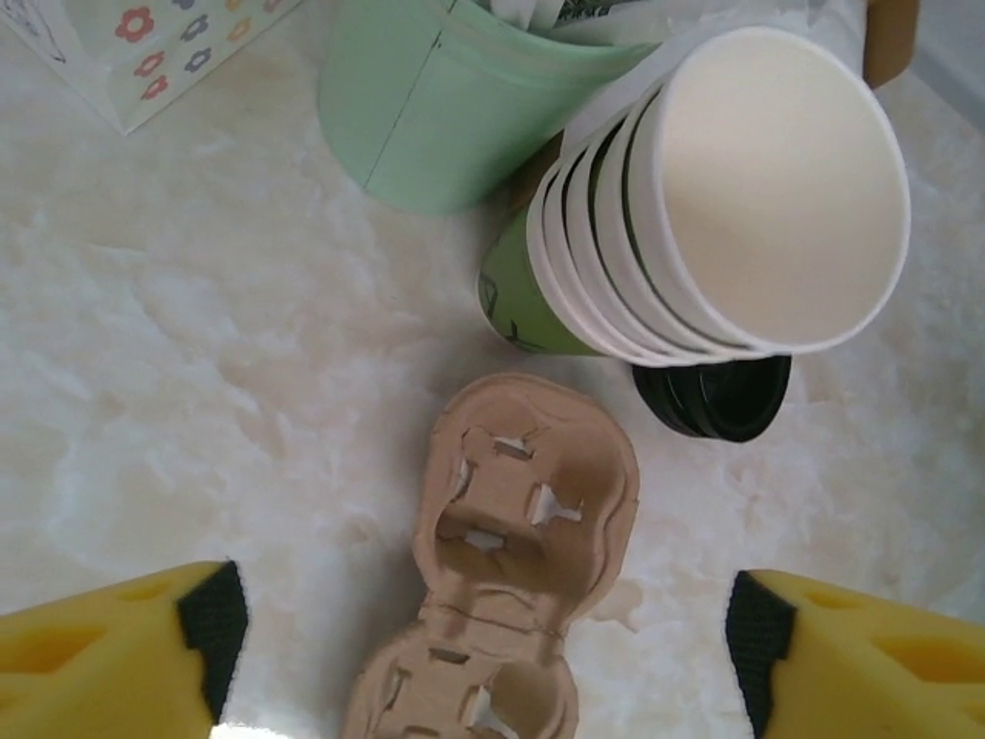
Would the carrier have a smaller row number than the cup in an image array where row 0 is the top?
No

If objects were handed over in order from the top of the image to the bottom, which of the carrier or the cup would be handed over first?
The cup

